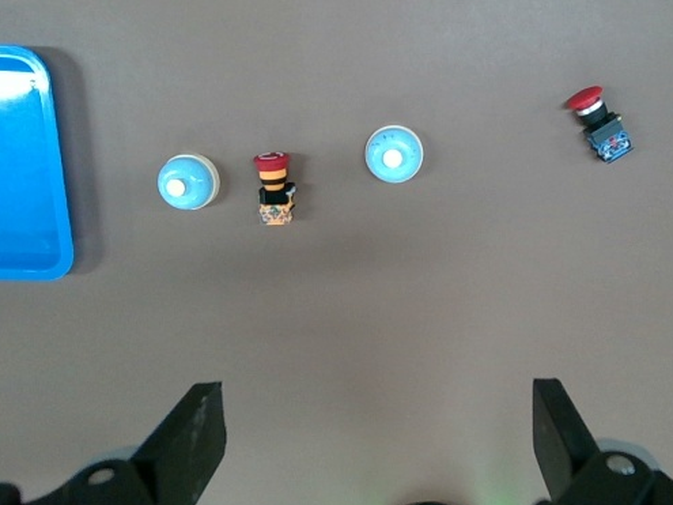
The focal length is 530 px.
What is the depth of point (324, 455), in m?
0.686
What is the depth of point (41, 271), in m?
0.603
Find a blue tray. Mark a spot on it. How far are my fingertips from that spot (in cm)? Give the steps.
Where the fingertips would meet: pixel (377, 389), depth ~ 16.4 cm
Blue tray: pixel (23, 242), depth ~ 62.6 cm
Ahead = object depth - fingertip depth = 62.6 - 16.4 = 46.2 cm
Right of the fingertips ~ -45.6 cm
Down from the fingertips ~ -0.6 cm
Total distance = sqrt(ahead**2 + right**2 + down**2) = sqrt(46.2**2 + (-45.6)**2 + (-0.6)**2) = 64.9 cm
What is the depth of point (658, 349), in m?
0.639
